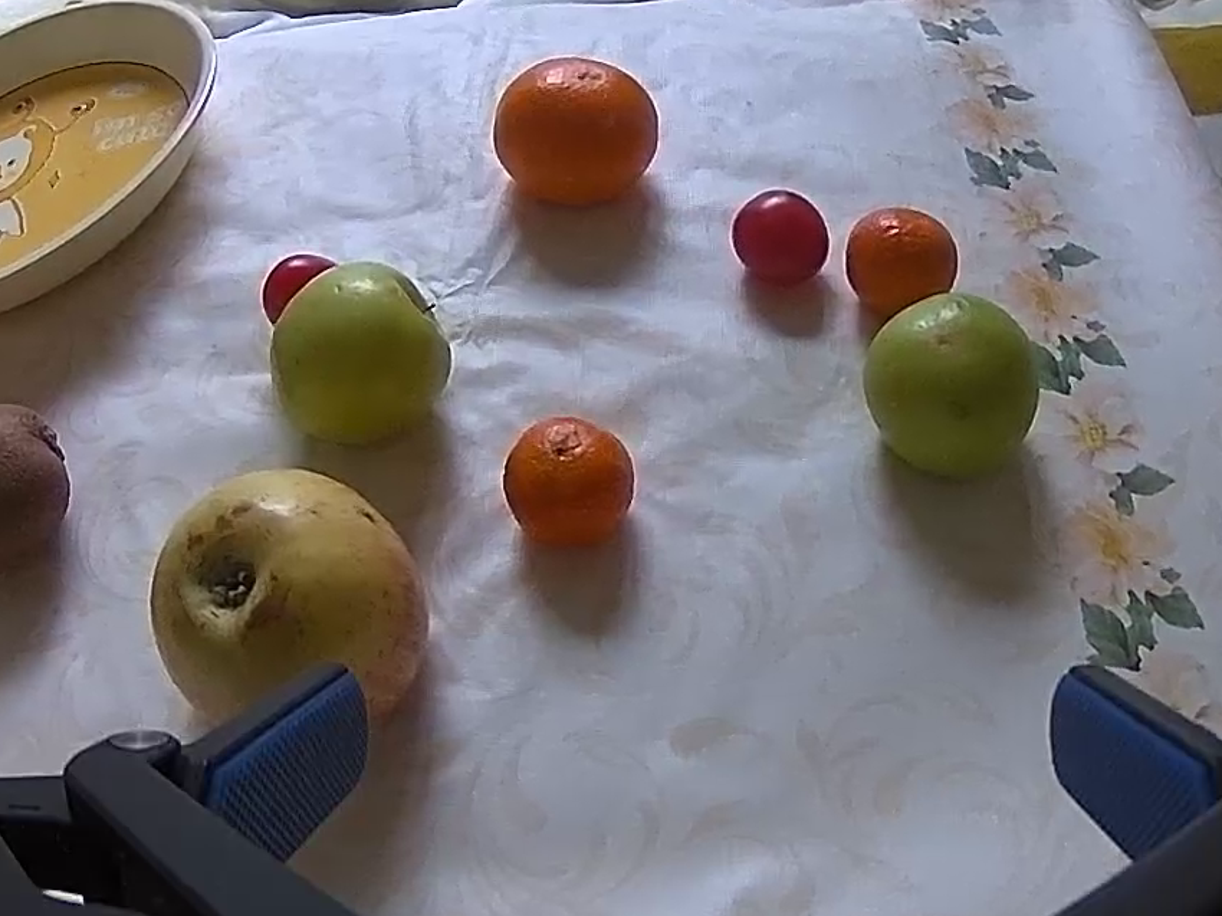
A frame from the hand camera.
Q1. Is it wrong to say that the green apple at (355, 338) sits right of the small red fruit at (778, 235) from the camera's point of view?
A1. Yes

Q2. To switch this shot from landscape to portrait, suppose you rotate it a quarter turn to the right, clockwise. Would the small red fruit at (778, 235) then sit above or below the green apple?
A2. Below

